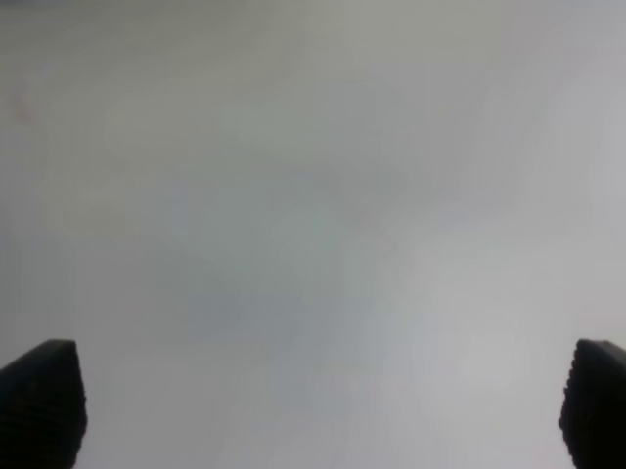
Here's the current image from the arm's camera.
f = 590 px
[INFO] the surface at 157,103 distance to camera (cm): 32.4
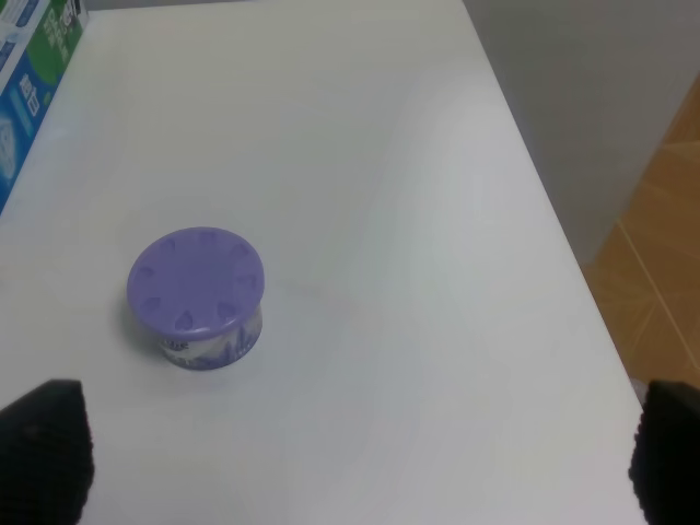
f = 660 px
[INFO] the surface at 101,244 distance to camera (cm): 47.2
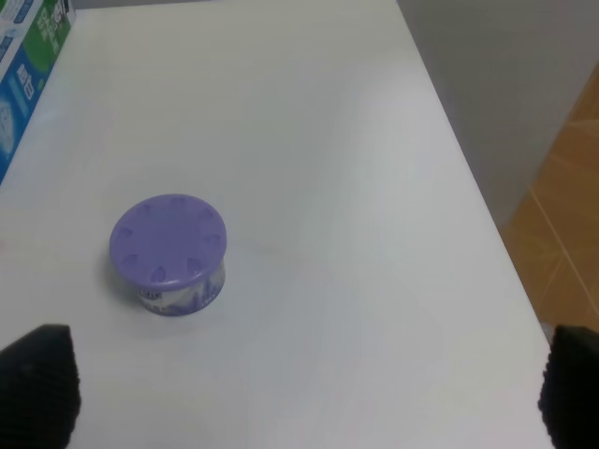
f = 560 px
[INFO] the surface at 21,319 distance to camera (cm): 40.9
